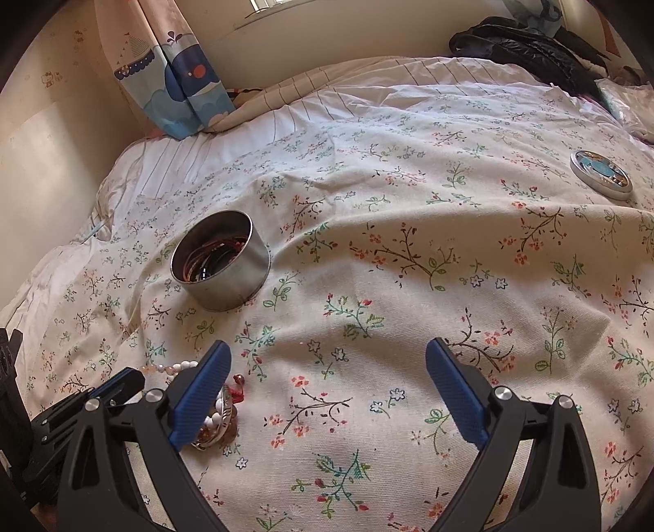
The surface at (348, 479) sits 9.8 cm from the camera.
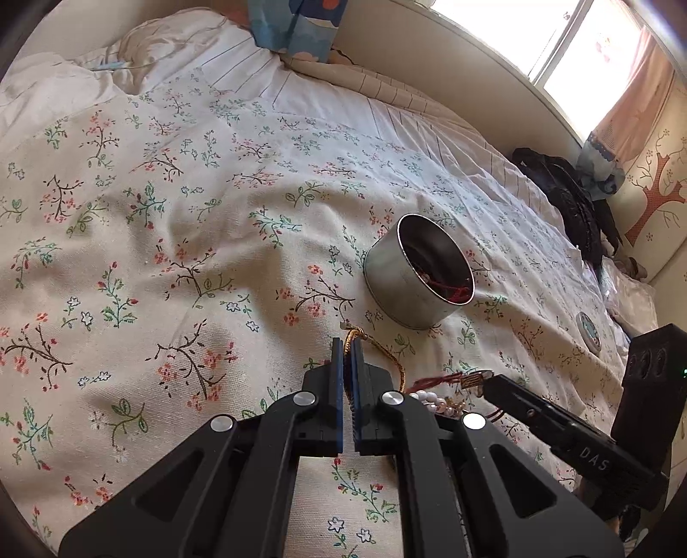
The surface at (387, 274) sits 21.4 cm from the camera.
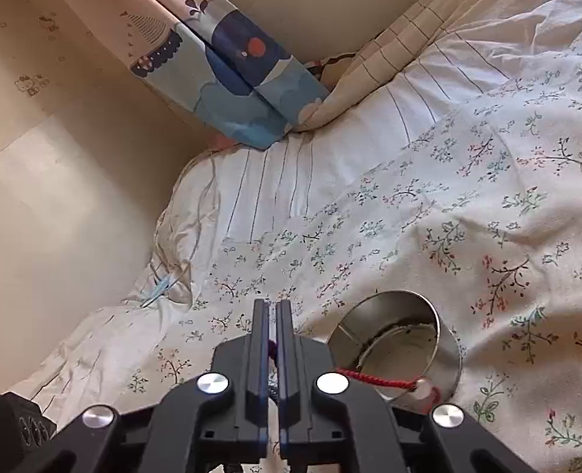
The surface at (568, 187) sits 21.7 cm from the camera.
